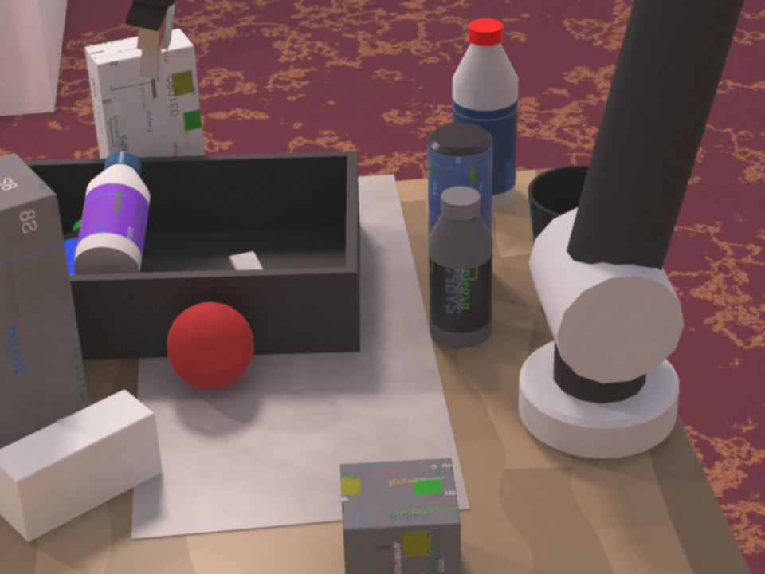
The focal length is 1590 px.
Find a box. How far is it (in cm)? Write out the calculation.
Pixel: (400, 517)
Opposite edges: (343, 521), (459, 515)
Span in the image = sqrt((459 - 343)**2 + (521 - 515)**2) = 116 px
Physical span ~ 7.3 cm
Depth = focal length * physical span / span in the image = 1590 * 7.3 / 116 = 100.1 cm
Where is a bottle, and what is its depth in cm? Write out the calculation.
Pixel: (460, 272)
Opposite edges: (460, 186), (460, 347)
Span in the image = 347 - 186 = 161 px
Physical span ~ 13.2 cm
Depth = focal length * physical span / span in the image = 1590 * 13.2 / 161 = 130.4 cm
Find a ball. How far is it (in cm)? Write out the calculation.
Pixel: (209, 345)
Opposite edges: (179, 376), (240, 315)
Span in the image = sqrt((240 - 179)**2 + (376 - 315)**2) = 86 px
Physical span ~ 6.5 cm
Depth = focal length * physical span / span in the image = 1590 * 6.5 / 86 = 120.2 cm
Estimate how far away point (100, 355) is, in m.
1.27
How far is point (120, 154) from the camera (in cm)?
133.0
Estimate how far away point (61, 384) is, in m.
1.18
